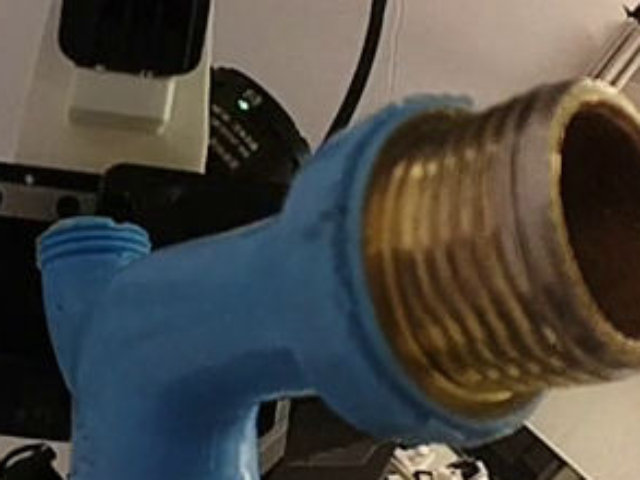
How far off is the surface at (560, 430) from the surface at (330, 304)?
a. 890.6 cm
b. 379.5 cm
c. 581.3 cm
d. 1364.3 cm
c. 581.3 cm

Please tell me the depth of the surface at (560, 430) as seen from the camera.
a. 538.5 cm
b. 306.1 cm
a. 538.5 cm

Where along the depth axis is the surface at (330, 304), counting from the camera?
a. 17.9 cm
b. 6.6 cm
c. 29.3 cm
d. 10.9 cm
b. 6.6 cm

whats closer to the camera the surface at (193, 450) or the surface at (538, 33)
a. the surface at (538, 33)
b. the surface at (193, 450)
b. the surface at (193, 450)

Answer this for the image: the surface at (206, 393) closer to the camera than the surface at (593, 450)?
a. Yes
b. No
a. Yes

